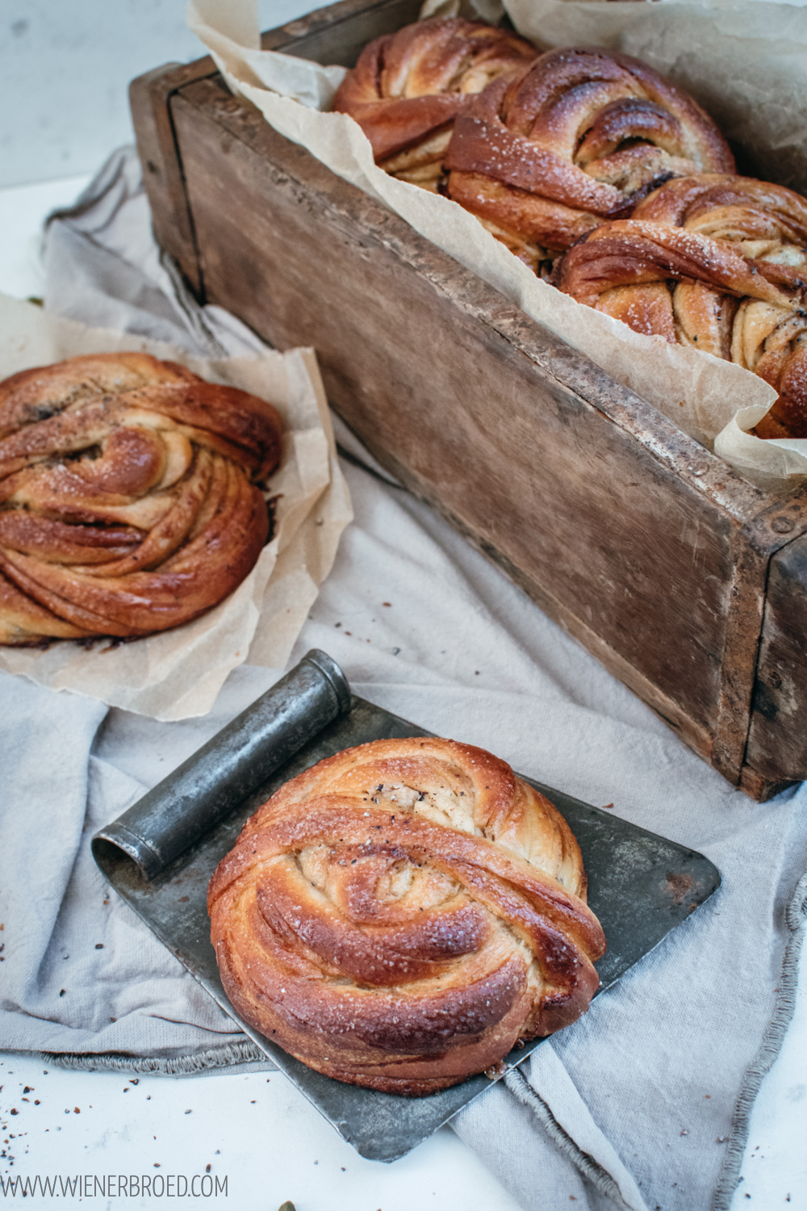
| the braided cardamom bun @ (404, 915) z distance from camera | 43.7 cm |
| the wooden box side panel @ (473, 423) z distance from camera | 54.6 cm |
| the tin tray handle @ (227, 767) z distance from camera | 50.7 cm |
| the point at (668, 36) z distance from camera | 57.5 cm |
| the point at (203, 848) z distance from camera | 50.2 cm |
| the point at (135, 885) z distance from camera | 49.4 cm |
